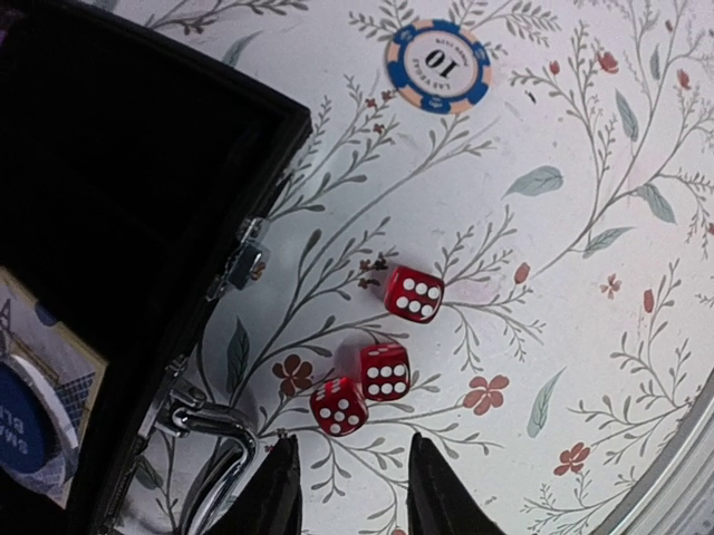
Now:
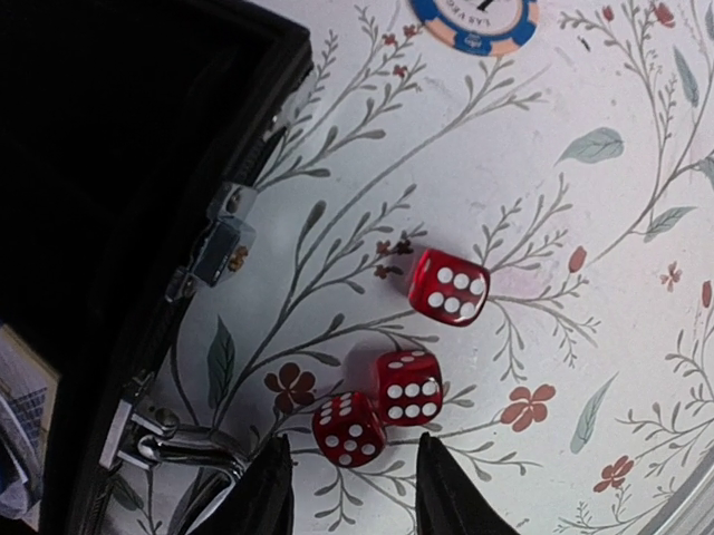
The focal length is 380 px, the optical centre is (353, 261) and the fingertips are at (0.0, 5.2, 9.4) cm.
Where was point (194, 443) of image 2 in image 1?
[216, 415]
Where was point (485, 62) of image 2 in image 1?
[446, 119]
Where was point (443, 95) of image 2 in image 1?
[411, 146]
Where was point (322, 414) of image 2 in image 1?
[318, 393]
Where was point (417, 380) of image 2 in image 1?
[390, 364]
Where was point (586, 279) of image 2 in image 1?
[530, 288]
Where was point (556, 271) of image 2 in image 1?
[503, 282]
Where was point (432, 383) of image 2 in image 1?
[401, 367]
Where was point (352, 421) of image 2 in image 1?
[341, 397]
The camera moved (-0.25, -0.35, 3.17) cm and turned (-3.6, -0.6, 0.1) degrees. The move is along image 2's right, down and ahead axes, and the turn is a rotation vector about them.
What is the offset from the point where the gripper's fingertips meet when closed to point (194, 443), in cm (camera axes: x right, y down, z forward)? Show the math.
In image 1: (216, 415)
Lens distortion: too large to triangulate
Depth by eye ≈ 8.7 cm
Right of the camera ≈ -4.2 cm
Down from the camera ≈ 4.8 cm
From the fingertips = (right, down, depth) − fingertips = (-4.2, 4.8, 8.7) − (0.0, 5.2, 9.4) = (-4.2, -0.4, -0.7) cm
Would closing now pinch that exact spot? maybe
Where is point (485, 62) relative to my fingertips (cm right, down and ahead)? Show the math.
In image 1: (446, 119)
Lens distortion: too large to triangulate
Depth by eye ≈ 9.3 cm
Right of the camera ≈ 3.7 cm
Down from the camera ≈ -5.6 cm
From the fingertips = (right, down, depth) − fingertips = (3.7, -5.6, 9.3) − (0.0, 5.2, 9.4) = (3.7, -10.8, -0.1) cm
Would closing now pinch that exact spot? no
